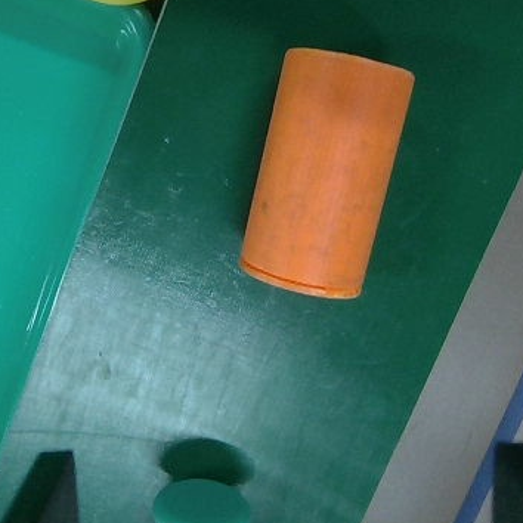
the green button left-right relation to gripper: left
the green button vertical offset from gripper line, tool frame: 71mm down
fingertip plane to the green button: 103mm
